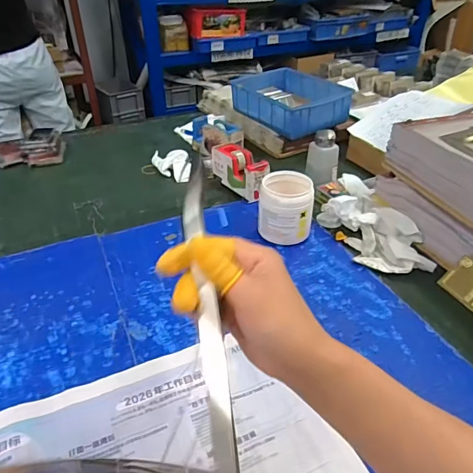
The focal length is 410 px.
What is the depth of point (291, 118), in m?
1.037
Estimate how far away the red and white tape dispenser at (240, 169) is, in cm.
90.2
